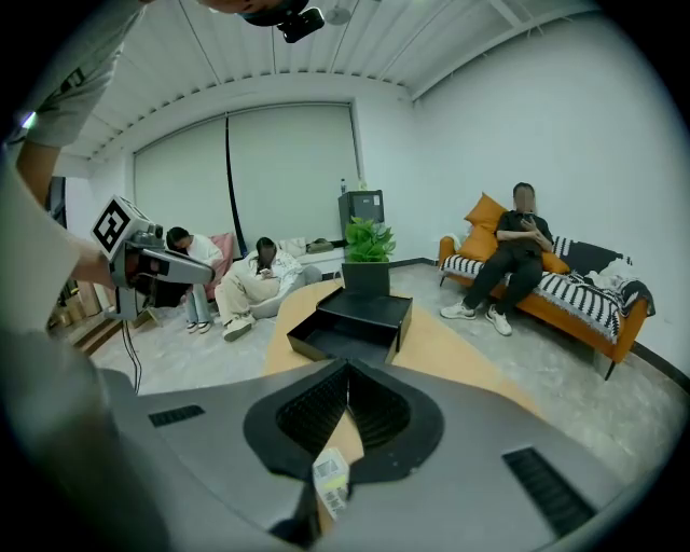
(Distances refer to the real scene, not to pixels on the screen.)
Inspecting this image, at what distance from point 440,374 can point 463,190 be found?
7.581 feet

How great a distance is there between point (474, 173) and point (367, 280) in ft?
6.924

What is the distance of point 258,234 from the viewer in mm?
2023

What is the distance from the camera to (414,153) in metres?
2.009

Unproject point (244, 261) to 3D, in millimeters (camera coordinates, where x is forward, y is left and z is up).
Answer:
(1723, 1193, 207)

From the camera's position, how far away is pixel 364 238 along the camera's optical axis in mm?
635

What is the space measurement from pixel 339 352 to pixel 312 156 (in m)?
2.407

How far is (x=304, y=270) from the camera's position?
202.9 centimetres

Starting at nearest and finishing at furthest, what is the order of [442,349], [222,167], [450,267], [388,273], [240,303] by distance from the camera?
[442,349] → [388,273] → [240,303] → [450,267] → [222,167]

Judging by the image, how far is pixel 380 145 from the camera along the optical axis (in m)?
1.874

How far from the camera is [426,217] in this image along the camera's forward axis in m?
2.352

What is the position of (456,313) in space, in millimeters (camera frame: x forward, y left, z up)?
(1103, -844, -261)

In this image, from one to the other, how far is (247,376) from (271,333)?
431 millimetres

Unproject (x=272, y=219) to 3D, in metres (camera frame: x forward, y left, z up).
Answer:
(2.008, 0.993, 0.800)

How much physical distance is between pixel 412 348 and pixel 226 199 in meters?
2.567

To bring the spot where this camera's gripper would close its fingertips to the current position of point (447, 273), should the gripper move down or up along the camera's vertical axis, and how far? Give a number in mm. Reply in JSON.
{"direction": "up", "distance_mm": 110}

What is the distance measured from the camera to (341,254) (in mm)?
2216

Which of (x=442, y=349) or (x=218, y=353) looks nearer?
(x=442, y=349)

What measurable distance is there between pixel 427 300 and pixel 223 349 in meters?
1.807

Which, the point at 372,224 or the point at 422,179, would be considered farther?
the point at 422,179

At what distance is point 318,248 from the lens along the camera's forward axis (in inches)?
83.42

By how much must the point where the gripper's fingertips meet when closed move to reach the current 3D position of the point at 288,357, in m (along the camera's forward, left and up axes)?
(0.270, 0.139, -0.144)

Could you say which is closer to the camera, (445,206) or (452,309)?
(452,309)

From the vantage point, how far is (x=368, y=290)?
1.860 ft

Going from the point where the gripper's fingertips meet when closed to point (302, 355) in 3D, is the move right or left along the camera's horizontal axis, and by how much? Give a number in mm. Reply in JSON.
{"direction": "left", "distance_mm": 103}

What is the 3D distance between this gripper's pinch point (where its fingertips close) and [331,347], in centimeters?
30.8

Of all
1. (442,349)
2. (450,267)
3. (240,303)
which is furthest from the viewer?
(450,267)
